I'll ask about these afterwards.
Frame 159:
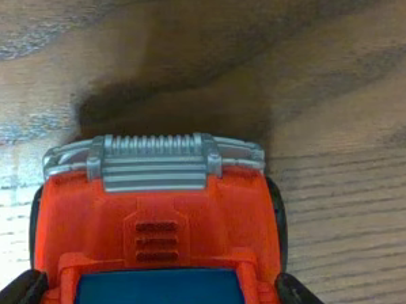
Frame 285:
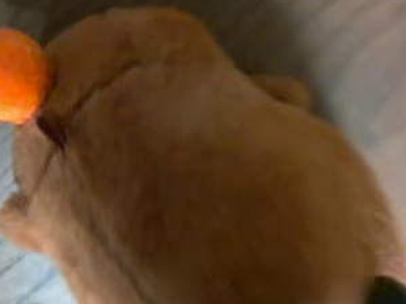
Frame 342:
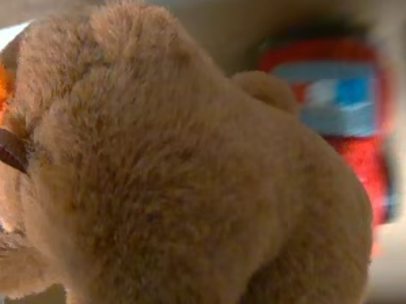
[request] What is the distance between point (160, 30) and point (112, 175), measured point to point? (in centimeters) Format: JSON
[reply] {"value_cm": 3.1}
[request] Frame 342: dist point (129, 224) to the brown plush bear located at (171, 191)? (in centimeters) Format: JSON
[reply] {"value_cm": 1.0}
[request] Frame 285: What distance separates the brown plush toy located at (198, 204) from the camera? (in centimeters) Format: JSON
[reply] {"value_cm": 8.7}
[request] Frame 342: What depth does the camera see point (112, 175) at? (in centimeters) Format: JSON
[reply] {"value_cm": 8.0}
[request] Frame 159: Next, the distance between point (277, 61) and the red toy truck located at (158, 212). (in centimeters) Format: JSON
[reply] {"value_cm": 6.1}
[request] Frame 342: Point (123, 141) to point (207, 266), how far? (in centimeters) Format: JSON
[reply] {"value_cm": 2.7}
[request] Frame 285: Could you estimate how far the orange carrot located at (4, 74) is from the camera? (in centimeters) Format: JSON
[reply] {"value_cm": 8.7}
